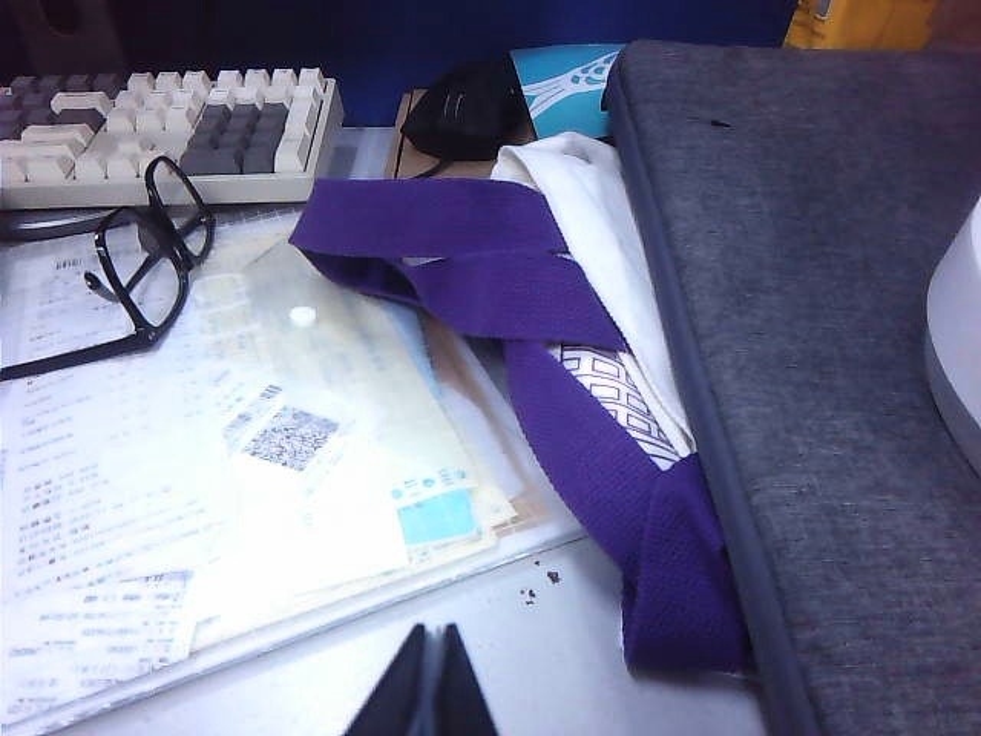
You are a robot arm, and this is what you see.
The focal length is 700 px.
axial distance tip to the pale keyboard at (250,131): 41cm
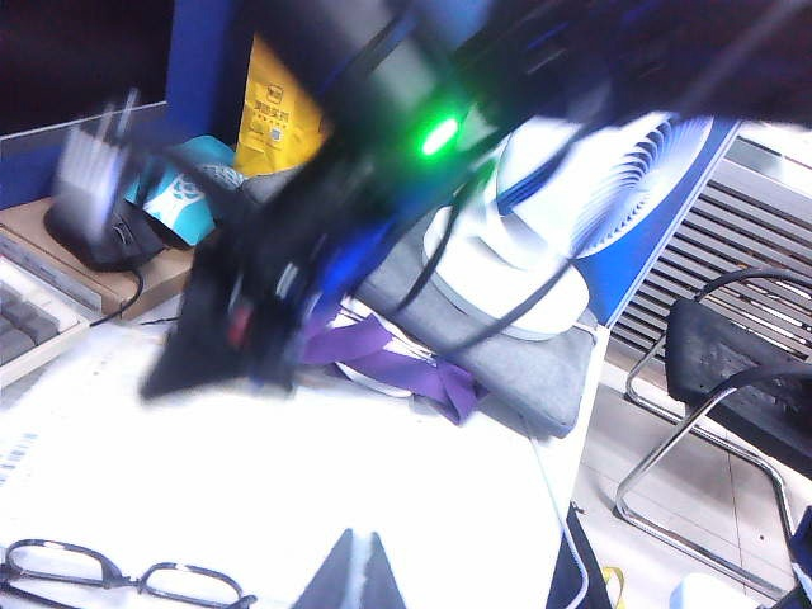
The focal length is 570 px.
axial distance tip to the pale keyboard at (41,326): 31cm
